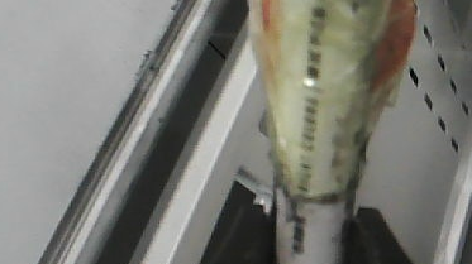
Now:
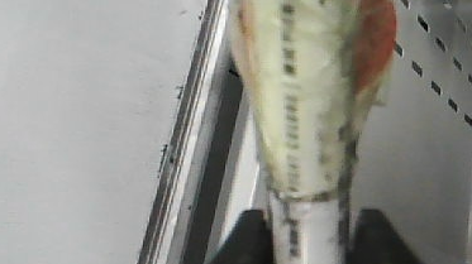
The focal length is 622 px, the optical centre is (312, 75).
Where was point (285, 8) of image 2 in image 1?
moved
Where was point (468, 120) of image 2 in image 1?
[454, 145]
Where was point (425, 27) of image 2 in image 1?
[429, 40]
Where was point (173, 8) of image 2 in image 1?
out of view
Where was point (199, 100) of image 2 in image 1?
[193, 18]
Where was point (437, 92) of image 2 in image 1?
[428, 107]
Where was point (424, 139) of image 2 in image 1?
[407, 148]
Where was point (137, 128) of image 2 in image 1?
[125, 23]
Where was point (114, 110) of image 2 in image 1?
out of view
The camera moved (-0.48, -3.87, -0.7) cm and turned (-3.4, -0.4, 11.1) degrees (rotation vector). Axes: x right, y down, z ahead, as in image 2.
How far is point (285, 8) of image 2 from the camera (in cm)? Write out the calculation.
In image 1: it moved, so can't triangulate
Depth ≈ 9.0 cm
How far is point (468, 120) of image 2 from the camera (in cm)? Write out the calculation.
In image 1: (454, 145)
Lens distortion: small
Without the rotation = (454, 145) rotated by (3.4, 0.4, -11.1) degrees = (465, 79)
Parallax in y = 79 − 120 = -41 px
Pixels from centre = 79 − 75 = 4 px
Depth = (focal length × move down − pixels from centre × move ahead) / parallax = (622 × (-3.87) − 4 × (-0.7)) / (-41) = (-2407.14 − (-2.8)) / (-41) = -2404.34 / (-41) = 58.6 cm
